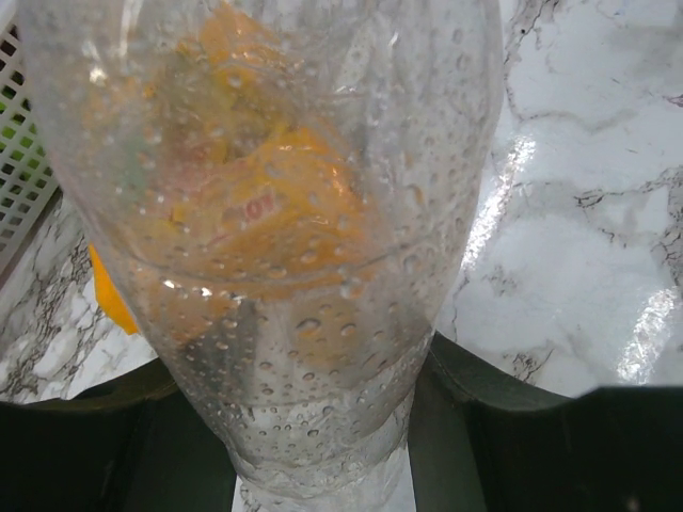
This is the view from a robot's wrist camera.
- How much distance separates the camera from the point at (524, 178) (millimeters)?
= 224
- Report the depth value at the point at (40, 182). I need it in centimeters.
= 29.8
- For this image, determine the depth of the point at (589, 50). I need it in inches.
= 9.2
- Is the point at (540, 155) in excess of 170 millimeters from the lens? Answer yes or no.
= Yes
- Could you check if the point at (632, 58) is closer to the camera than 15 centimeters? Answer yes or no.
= No
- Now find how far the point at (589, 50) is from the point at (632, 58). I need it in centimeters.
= 2.2
